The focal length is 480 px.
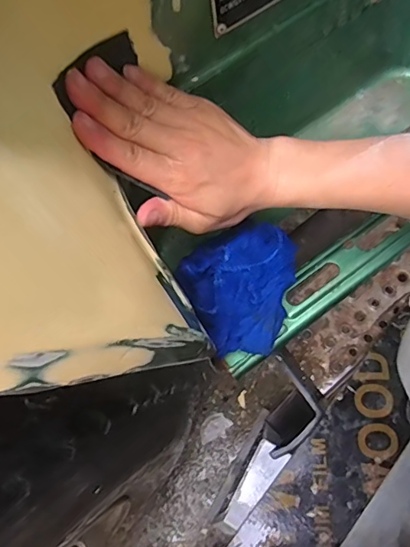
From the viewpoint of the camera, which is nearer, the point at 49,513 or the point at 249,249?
the point at 249,249

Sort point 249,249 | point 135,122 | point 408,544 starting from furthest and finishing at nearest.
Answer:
point 408,544 > point 249,249 > point 135,122

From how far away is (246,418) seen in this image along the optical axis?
55.58 inches

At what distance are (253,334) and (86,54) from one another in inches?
10.01

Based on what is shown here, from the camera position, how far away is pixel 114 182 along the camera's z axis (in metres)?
0.342

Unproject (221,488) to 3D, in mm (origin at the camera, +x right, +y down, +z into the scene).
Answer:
(51, 603, 1345)

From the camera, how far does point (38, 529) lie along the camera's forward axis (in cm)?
55.8

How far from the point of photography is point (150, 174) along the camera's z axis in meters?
0.339

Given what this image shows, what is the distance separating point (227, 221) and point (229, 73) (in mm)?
127

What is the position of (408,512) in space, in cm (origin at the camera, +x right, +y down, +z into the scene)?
(27.1, 31.6, 61.6)

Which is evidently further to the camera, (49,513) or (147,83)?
(49,513)

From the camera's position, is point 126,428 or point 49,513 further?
point 126,428

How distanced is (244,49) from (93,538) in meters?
0.820

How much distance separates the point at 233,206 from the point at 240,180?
22mm

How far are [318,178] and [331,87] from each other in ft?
0.622

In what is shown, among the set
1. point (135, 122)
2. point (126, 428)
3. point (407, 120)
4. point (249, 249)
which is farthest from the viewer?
point (126, 428)

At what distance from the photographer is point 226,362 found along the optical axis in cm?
45.2

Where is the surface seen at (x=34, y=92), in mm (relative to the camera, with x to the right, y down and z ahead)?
(-95, -102, 272)

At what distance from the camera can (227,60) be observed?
38.2cm

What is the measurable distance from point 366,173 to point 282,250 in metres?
0.099

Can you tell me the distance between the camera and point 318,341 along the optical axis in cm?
83.7

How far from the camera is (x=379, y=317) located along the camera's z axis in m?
0.833

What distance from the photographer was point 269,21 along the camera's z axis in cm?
37.9
